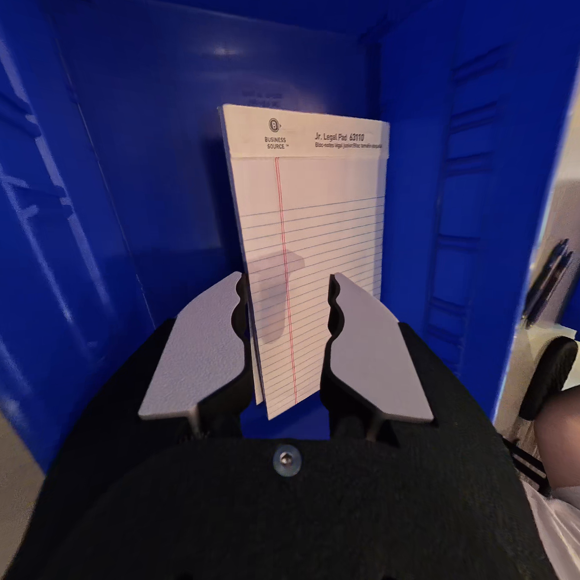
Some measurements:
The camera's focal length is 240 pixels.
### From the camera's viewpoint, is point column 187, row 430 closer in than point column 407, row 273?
Yep

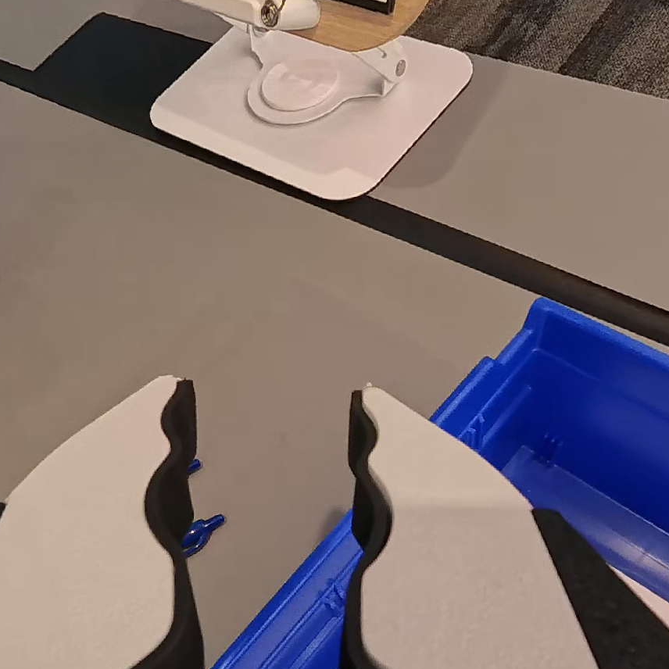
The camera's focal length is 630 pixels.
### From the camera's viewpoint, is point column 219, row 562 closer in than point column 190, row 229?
Yep

